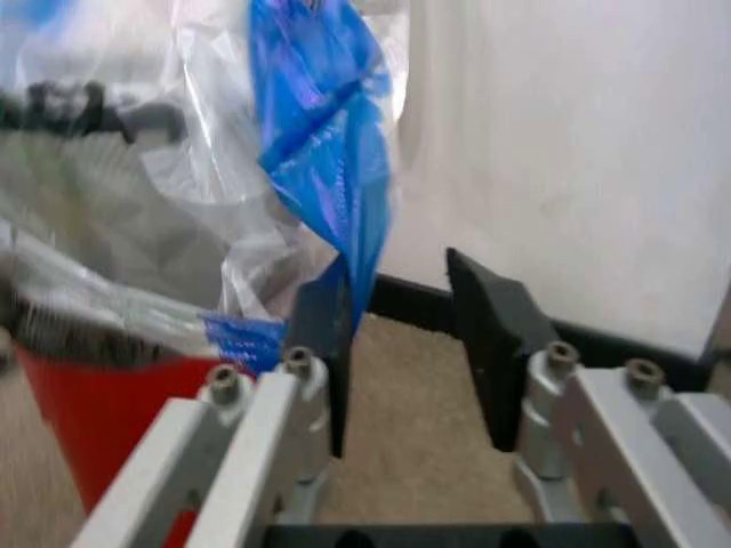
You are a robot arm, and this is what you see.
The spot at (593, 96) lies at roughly 14.6 inches from the camera.
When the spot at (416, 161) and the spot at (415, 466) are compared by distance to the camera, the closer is the spot at (415, 466).
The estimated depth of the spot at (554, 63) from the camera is 14.7 inches.
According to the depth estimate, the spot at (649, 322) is 16.3 inches from the camera.
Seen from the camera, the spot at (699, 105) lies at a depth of 13.4 inches.
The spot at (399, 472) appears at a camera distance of 14.5 inches.
